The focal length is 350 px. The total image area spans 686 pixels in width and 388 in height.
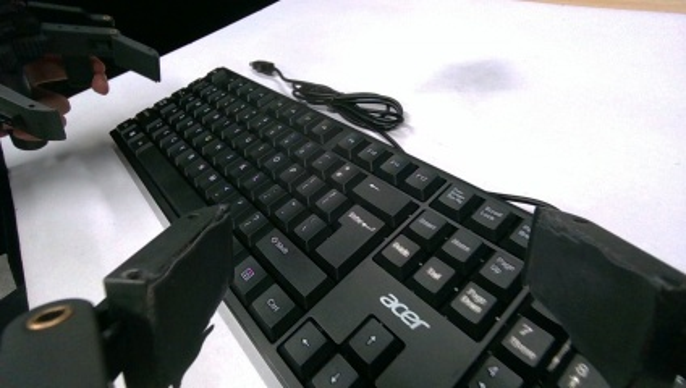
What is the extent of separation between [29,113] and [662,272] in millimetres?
285

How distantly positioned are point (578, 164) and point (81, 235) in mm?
330

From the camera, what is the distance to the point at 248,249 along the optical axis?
191mm

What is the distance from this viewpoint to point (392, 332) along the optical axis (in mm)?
139

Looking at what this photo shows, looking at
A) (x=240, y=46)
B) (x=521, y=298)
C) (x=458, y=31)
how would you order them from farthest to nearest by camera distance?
(x=240, y=46) > (x=458, y=31) > (x=521, y=298)

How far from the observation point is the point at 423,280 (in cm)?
14.7

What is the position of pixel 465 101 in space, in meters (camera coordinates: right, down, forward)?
(0.093, -0.071, 0.267)

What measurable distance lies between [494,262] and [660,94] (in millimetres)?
188

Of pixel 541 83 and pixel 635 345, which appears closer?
pixel 635 345

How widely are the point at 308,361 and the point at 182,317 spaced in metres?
0.084

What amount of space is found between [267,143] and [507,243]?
0.561 ft

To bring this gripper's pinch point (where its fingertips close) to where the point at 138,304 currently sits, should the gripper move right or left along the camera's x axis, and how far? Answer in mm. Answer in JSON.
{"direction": "left", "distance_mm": 43}

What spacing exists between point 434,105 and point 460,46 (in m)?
0.102

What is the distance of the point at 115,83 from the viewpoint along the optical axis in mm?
451

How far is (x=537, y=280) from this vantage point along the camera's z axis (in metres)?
0.087

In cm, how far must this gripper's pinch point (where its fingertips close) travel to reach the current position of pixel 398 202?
7.0

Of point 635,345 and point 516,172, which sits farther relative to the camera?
point 516,172

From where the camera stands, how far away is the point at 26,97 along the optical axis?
0.212 metres

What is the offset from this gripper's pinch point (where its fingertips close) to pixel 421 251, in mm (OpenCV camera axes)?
(27, 19, 46)

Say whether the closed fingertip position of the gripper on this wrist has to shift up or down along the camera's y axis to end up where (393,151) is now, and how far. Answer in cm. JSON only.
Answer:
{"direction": "up", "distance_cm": 3.2}

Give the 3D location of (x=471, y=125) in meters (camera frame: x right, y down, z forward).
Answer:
(0.090, -0.048, 0.245)

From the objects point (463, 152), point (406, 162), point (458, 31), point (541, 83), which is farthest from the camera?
point (458, 31)

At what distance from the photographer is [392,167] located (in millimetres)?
198

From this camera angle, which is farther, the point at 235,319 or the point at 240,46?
the point at 240,46

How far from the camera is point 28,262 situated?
24.2 cm

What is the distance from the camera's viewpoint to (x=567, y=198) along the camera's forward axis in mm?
183

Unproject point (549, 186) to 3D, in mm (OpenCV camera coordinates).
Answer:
(113, -4, 191)
